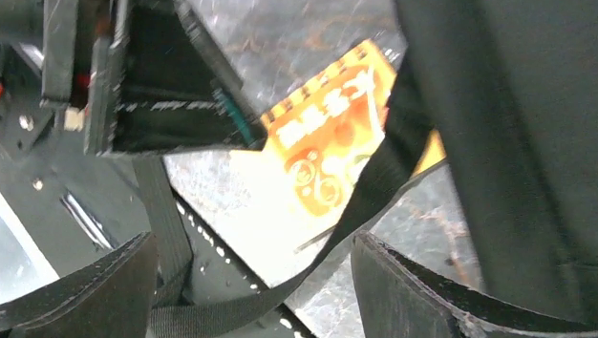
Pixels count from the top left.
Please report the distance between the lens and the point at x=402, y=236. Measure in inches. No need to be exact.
Depth: 9 in.
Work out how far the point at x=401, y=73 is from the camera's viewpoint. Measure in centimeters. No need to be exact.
Approximately 24 cm.
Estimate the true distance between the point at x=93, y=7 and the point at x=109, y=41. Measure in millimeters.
Straight line: 18 mm.
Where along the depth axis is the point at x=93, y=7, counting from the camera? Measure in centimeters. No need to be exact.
Around 15 cm.
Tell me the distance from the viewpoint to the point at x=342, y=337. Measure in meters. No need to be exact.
Somewhere near 0.23 m.
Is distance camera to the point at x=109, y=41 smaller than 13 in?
Yes
